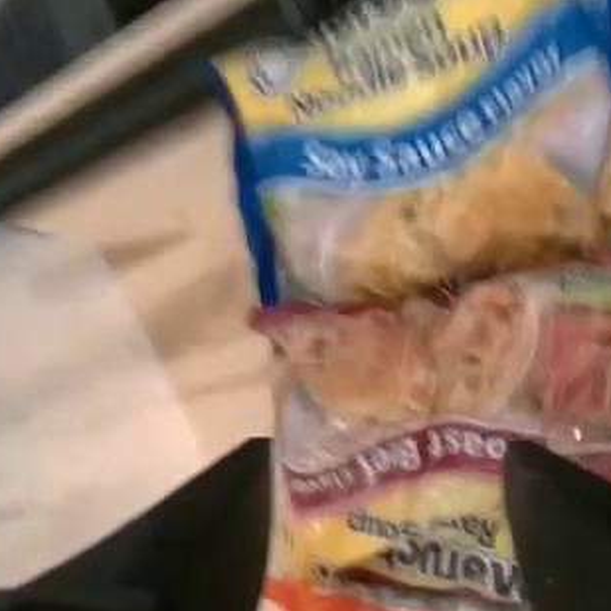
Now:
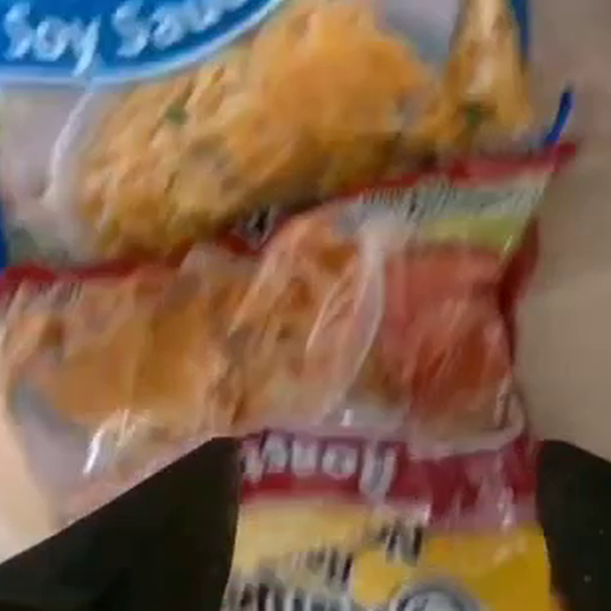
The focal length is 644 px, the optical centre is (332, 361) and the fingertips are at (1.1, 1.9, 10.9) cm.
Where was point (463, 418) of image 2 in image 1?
[589, 429]
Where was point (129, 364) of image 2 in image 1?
[362, 371]
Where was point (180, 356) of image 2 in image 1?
[396, 369]
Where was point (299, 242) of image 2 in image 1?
[483, 299]
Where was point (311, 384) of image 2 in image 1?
[483, 394]
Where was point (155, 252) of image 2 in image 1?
[387, 299]
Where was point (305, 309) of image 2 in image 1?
[484, 343]
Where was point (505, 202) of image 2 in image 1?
out of view
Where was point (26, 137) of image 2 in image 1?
[309, 223]
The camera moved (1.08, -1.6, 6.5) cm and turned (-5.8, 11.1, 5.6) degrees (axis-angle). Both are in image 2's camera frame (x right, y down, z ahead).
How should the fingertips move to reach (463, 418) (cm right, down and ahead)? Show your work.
In image 1: (589, 429)
Lens distortion: small
With the camera's turn undone = (589, 429) rotated by (5.8, -11.1, -5.6) degrees = (455, 344)
Disparity in y = 344 - 418 = -74 px
Pixels from centre = 344 - 361 = -17 px
Depth = (focal length * move down - pixels from centre * move ahead) / disparity = (644 * (-1.6) - (-17) * 6.5) / (-74) = (-1030.4 - (-110.5)) / (-74) = -919.9 / (-74) = 12.4 cm
Right of the camera = (x - centre x) * depth / focal length = (463 - 332) * 12.4 / 644 = 2.5 cm
Down from the camera = (y - centre y) * depth / focal length = (418 - 361) * 12.4 / 644 = 1.1 cm
Offset = (right, down, depth) - fingertips = (2.5, 1.1, 12.4) - (1.1, 1.9, 10.9) = (1.4, -0.8, 1.5) cm
Would closing now pinch that exact spot? no
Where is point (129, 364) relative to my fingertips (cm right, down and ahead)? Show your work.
In image 1: (362, 371)
Lens distortion: small
With the camera's turn undone = (362, 371) rotated by (5.8, -11.1, -5.6) degrees = (234, 309)
Disparity in x = 234 - 129 = 105 px
Pixels from centre = 234 - 332 = -98 px
Depth = (focal length * move right - pixels from centre * move ahead) / disparity = (644 * 1.08 - (-98) * 6.5) / 105 = (695.52 - (-637)) / 105 = 1332.52 / 105 = 12.7 cm
Right of the camera = (x - centre x) * depth / focal length = (129 - 332) * 12.7 / 644 = -4.0 cm
Down from the camera = (y - centre y) * depth / focal length = (364 - 361) * 12.7 / 644 = 0.1 cm
Offset = (right, down, depth) - fingertips = (-4.0, 0.1, 12.7) - (1.1, 1.9, 10.9) = (-5.1, -1.8, 1.8) cm
Would closing now pinch that exact spot? no
